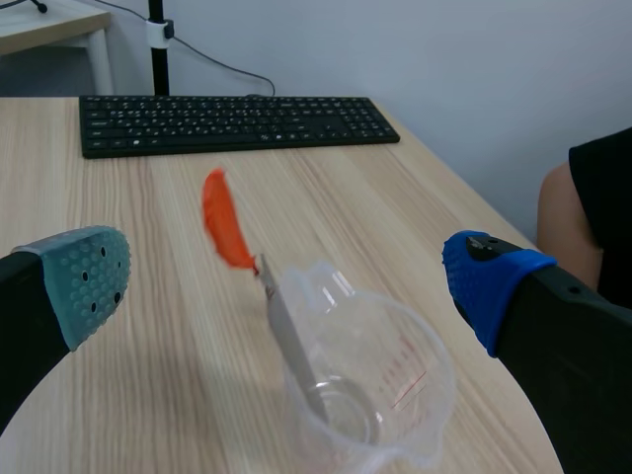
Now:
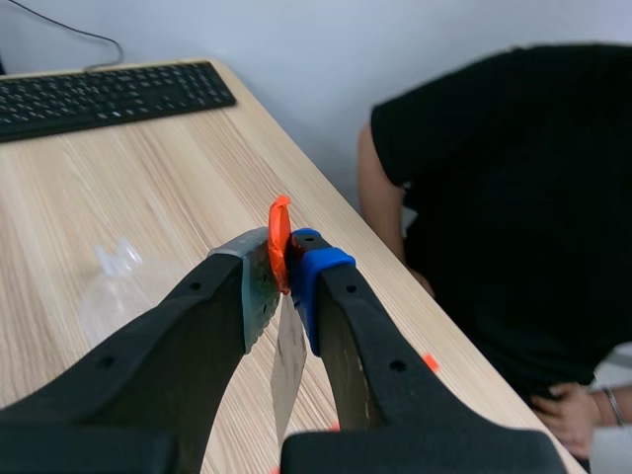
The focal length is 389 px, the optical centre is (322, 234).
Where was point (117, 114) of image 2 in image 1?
[279, 137]
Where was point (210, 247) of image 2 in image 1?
[395, 295]
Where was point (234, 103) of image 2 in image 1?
[398, 140]
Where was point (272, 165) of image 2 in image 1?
[449, 207]
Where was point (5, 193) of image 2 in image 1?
[163, 204]
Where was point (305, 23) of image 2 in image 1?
[481, 61]
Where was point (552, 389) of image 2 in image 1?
out of view
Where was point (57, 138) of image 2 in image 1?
[218, 156]
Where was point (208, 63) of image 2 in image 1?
[368, 99]
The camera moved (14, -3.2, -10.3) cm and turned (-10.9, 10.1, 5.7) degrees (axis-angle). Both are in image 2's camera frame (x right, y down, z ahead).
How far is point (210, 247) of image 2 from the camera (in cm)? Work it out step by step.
Match in image 1: (395, 295)
Lens distortion: small
Corrected for the turn = (395, 295) rotated by (10.9, -10.1, -5.7) degrees = (327, 216)
Disparity in x = 327 - 210 = 117 px
Pixels from centre = 327 - 322 = 5 px
Depth = (focal length * move right - pixels from centre * move ahead) / disparity = (389 * 14 - 5 * (-10.3)) / 117 = (5446 - (-51.5)) / 117 = 5497.5 / 117 = 47.0 cm
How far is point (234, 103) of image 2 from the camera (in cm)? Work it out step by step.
Match in image 1: (398, 140)
Lens distortion: small
Corrected for the turn = (398, 140) rotated by (10.9, -10.1, -5.7) degrees = (317, 55)
Disparity in x = 317 - 234 = 83 px
Pixels from centre = 317 - 322 = -5 px
Depth = (focal length * move right - pixels from centre * move ahead) / disparity = (389 * 14 - (-5) * (-10.3)) / 83 = (5446 - 51.5) / 83 = 5394.5 / 83 = 65.0 cm
